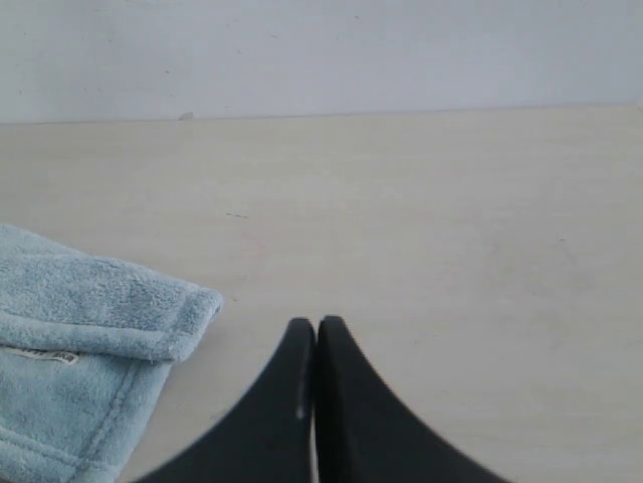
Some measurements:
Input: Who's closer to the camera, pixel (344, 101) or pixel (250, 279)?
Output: pixel (250, 279)
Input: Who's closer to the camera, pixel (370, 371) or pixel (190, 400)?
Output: pixel (370, 371)
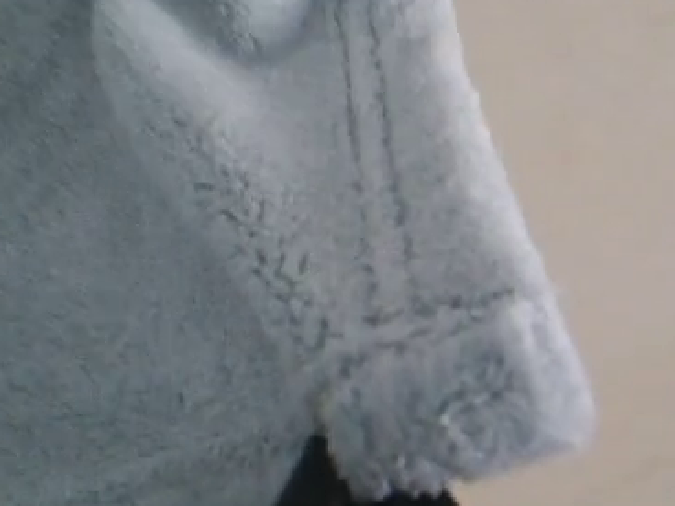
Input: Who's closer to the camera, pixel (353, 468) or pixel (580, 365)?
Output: pixel (353, 468)
